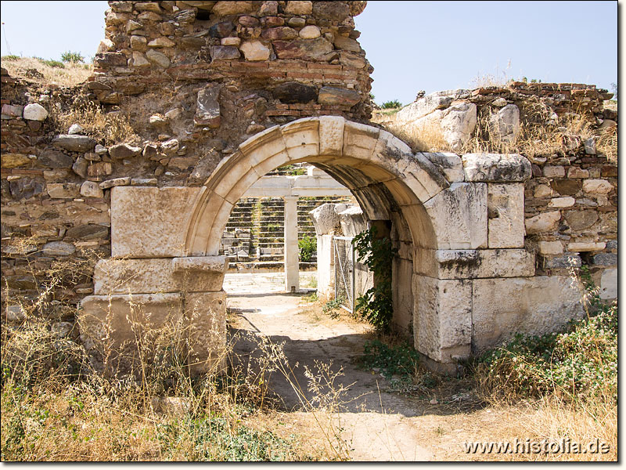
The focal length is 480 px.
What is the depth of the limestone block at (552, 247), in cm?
505.1
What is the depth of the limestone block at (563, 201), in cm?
507.8
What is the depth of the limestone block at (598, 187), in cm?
512.1
